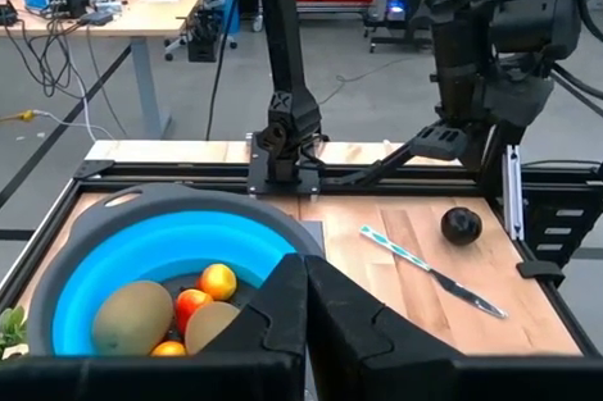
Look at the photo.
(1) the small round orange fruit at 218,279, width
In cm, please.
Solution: 2.9 cm
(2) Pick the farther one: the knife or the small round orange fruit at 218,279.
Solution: the knife
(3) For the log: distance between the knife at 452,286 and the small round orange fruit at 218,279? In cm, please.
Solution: 37.8 cm
